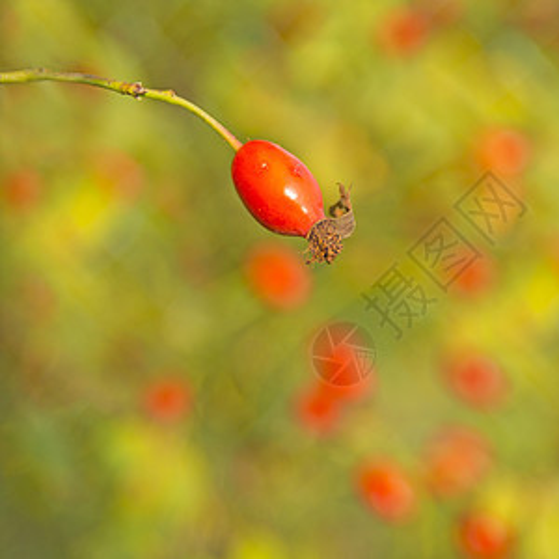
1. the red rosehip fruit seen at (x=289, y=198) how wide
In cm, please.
It measures about 1.2 cm.
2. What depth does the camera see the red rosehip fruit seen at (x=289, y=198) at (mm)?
I'd say 268 mm.
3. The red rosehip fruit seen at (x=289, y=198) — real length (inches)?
It measures roughly 0.9 in.
